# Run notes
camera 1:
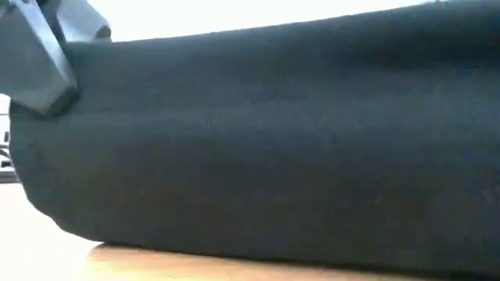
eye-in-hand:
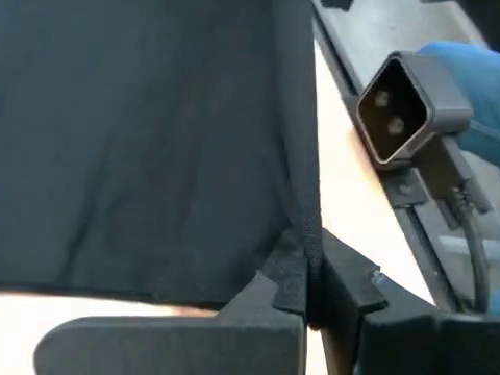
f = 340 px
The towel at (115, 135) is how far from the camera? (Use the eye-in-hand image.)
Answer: Around 17.0 centimeters.
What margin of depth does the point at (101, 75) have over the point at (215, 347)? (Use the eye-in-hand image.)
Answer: Roughly 14.9 centimeters.
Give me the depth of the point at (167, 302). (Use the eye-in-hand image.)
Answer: Maybe 14.0 centimeters.
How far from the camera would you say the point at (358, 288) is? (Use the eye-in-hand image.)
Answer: Looks like 6.5 centimeters.
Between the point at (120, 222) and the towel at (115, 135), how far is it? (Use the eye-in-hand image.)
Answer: Best guess: 4.5 centimeters.
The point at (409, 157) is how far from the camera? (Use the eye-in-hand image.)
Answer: It's 17.6 centimeters away.
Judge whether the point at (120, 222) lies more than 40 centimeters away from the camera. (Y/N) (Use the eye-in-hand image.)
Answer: N.
